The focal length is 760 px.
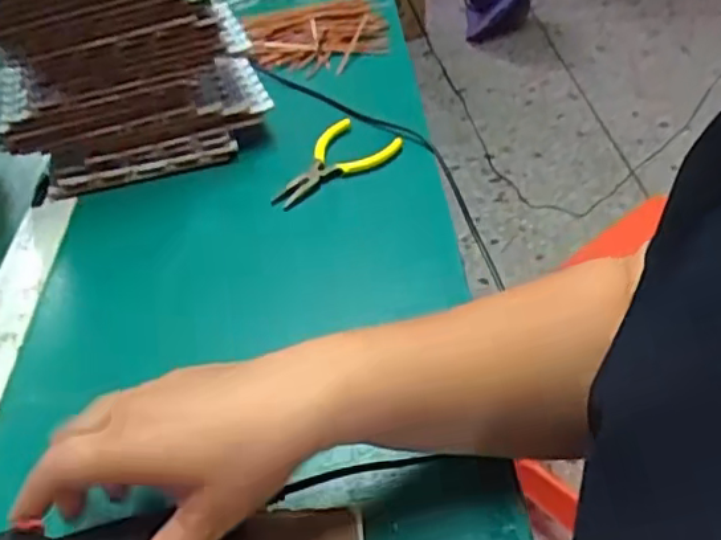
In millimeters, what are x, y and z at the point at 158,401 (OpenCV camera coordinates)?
(-90, 59, 338)

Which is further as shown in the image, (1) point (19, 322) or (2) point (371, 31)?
(2) point (371, 31)

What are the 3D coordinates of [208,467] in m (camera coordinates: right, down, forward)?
(-0.063, 0.082, 0.315)

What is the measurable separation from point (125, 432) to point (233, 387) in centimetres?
5.0

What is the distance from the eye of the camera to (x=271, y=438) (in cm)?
32.2

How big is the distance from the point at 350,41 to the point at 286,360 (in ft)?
1.86

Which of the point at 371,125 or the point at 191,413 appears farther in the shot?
the point at 371,125

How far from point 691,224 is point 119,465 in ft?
0.80

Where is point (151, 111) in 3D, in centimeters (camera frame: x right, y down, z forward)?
(-17.3, -13.1, 63.0)

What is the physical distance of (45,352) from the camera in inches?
26.26

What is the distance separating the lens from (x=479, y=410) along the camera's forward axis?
350 millimetres

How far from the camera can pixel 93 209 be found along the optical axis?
62.5cm

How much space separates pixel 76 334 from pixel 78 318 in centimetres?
1.9

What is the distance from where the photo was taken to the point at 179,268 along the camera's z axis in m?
0.65

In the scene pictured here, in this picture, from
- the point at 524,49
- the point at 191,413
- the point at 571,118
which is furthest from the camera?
the point at 524,49

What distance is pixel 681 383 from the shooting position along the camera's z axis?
0.750 ft

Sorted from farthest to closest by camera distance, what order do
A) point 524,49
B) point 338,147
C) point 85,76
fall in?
point 524,49 > point 338,147 > point 85,76

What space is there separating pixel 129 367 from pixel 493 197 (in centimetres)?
140.8

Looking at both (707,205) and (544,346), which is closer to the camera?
(707,205)

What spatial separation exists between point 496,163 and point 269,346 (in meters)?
1.49

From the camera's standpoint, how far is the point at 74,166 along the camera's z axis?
634 millimetres

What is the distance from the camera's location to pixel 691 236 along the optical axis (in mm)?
253

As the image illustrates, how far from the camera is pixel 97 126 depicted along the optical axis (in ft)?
2.04
